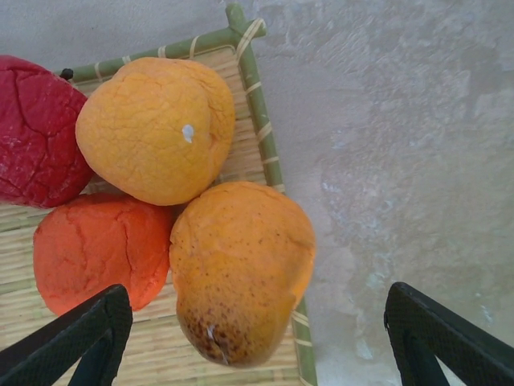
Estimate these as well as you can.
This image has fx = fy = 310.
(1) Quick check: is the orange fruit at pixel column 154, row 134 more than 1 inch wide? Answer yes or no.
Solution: yes
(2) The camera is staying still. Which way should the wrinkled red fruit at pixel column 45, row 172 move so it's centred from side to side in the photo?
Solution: right
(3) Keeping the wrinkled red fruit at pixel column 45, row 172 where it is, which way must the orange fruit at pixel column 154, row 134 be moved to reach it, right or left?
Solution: left
